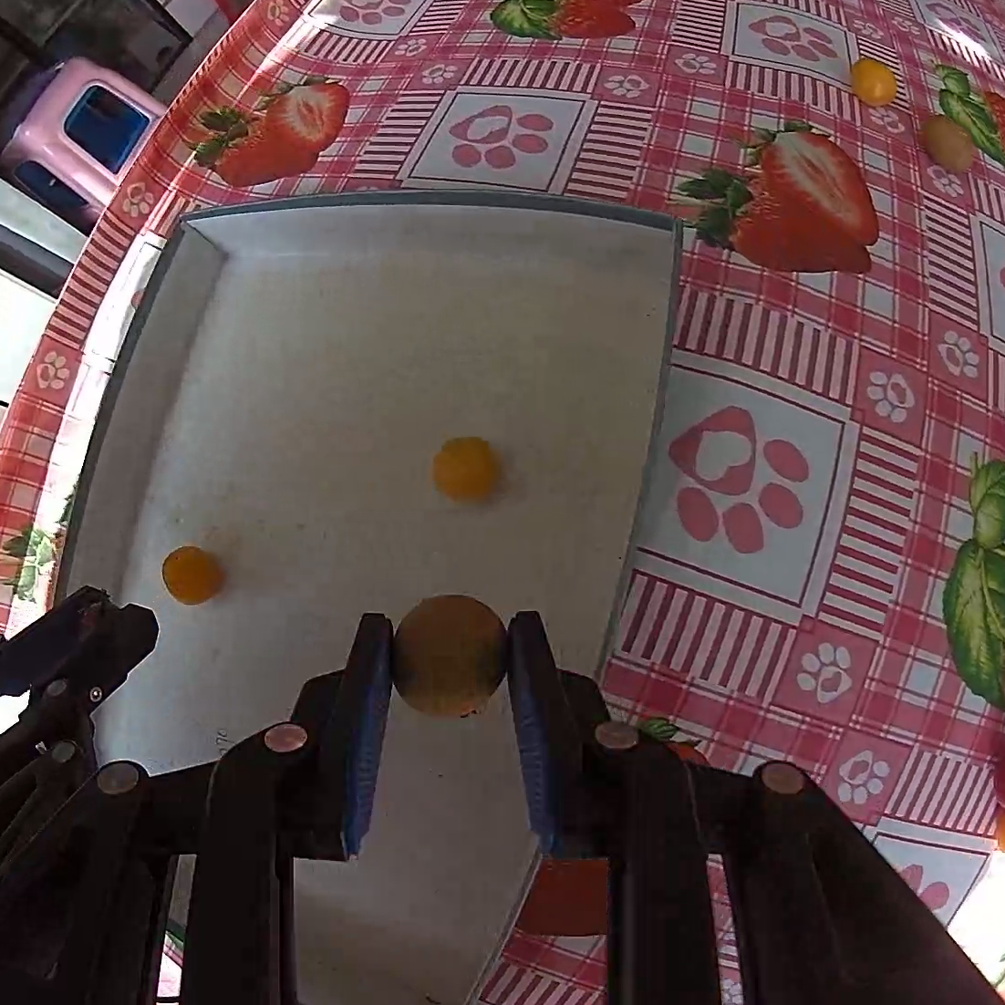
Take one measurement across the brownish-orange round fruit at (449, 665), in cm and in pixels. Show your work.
Physical span ~ 2.6 cm
Opposite edges: (449, 595), (449, 717)
Apparent span = 717 - 595 = 122 px
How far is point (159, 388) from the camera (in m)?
0.227
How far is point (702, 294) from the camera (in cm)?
17.2
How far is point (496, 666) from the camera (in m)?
0.110
